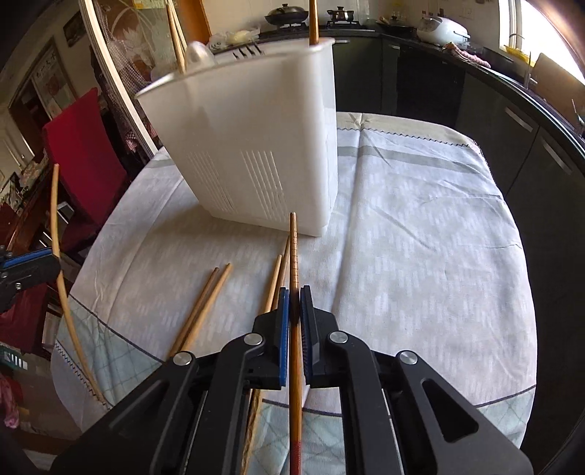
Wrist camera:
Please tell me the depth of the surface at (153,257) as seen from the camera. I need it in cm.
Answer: approx. 23.0 cm
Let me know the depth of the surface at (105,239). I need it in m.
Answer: approx. 0.269 m
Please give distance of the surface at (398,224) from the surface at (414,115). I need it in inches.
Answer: approx. 50.2 in
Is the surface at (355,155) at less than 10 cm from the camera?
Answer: no
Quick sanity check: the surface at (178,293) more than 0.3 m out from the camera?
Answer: no
